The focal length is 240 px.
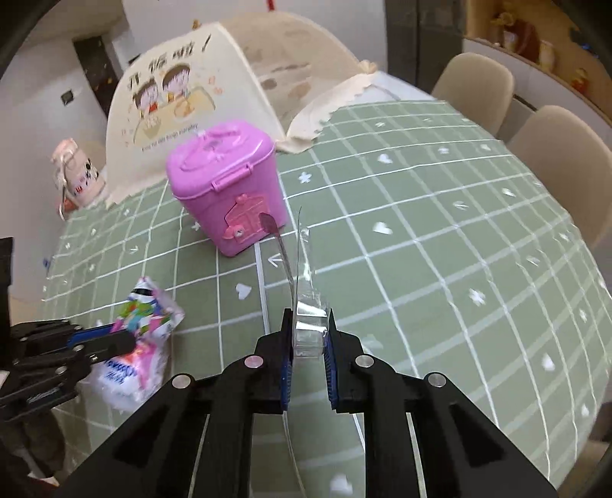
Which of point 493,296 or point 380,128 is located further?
point 380,128

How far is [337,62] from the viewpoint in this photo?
0.407 meters

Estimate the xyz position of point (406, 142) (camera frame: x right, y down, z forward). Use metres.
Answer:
(0.140, -0.161, 0.282)

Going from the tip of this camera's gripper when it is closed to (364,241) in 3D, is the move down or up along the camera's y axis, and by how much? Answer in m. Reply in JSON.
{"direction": "up", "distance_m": 0.051}

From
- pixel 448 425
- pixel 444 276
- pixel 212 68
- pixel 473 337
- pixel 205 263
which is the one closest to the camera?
pixel 448 425

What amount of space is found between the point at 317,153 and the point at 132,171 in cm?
32.2

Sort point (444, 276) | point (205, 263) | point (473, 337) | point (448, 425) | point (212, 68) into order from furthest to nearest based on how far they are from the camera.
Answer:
point (212, 68), point (205, 263), point (444, 276), point (473, 337), point (448, 425)

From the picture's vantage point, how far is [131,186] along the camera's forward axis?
0.323 m

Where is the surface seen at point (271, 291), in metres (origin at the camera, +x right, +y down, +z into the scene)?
(-0.029, 0.027, 0.189)

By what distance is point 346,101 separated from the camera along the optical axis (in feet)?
1.246

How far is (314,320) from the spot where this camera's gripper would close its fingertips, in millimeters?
41

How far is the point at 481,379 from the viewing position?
123 mm

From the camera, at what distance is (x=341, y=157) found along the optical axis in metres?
0.274

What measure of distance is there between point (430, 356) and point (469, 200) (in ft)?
0.586

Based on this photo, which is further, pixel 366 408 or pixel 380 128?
pixel 380 128

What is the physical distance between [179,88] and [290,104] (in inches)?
7.21

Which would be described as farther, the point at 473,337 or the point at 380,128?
the point at 380,128

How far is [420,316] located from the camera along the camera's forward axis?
0.160 metres

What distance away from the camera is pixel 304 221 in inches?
8.85

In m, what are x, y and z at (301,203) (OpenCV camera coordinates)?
(-0.005, -0.055, 0.238)

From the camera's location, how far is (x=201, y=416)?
0.206ft

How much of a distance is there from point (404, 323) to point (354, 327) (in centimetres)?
3.8

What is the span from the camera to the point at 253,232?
0.653ft

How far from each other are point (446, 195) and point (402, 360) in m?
0.180

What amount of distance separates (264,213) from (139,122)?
324 millimetres

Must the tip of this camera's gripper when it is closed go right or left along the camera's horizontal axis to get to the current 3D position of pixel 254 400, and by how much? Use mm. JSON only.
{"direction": "left", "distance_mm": 18}

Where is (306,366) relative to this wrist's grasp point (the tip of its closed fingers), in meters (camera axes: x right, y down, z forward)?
(-0.001, 0.039, 0.024)
